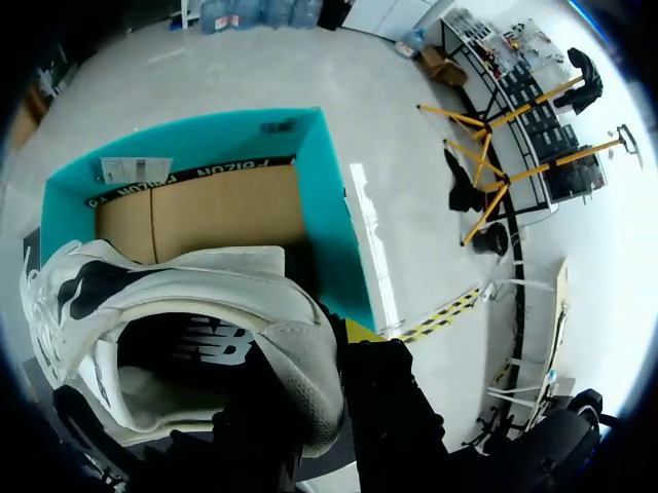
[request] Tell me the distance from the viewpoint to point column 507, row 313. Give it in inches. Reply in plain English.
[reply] It's about 70.4 inches away.
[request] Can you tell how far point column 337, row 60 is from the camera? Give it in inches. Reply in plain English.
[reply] 55.9 inches.
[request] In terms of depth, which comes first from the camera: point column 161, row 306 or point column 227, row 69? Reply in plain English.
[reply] Looks like point column 161, row 306.
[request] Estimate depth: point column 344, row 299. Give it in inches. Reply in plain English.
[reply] 9.9 inches.
